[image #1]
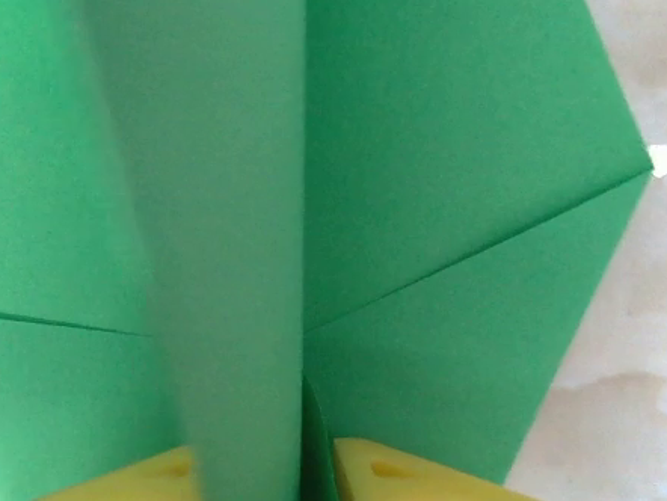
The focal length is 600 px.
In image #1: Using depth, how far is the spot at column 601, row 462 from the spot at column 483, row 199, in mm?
44
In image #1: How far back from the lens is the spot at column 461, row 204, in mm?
86
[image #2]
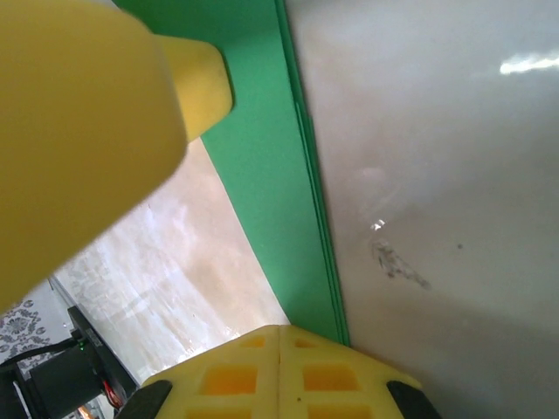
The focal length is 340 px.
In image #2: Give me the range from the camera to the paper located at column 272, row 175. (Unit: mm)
74
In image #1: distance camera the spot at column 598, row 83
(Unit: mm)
81
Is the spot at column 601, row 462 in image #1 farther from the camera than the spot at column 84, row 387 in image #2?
No
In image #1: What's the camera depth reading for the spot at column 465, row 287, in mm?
89
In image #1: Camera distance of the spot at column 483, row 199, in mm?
86
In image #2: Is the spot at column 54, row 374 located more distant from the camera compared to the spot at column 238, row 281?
Yes
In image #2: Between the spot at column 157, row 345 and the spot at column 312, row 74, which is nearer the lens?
spot at column 312, row 74
